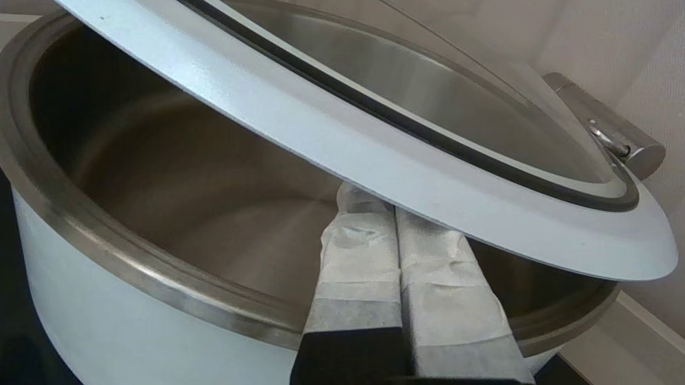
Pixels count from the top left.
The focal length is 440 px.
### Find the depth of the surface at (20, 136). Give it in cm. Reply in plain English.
I'd say 13.9 centimetres.

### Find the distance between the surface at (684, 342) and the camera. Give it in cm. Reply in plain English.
Estimated at 28.3 centimetres.

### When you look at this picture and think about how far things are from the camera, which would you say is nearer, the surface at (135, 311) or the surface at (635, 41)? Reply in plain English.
It's the surface at (135, 311).

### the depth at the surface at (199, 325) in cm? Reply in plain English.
12.4 centimetres or so.

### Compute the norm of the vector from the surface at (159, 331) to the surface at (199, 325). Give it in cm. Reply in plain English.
They're about 1.8 centimetres apart.

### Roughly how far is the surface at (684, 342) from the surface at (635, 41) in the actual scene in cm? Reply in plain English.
It comes to 20.7 centimetres.

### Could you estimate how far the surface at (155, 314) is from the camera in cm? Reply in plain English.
Looks like 12.9 centimetres.

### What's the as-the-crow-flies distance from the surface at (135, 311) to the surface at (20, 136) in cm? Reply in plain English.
They're about 6.6 centimetres apart.

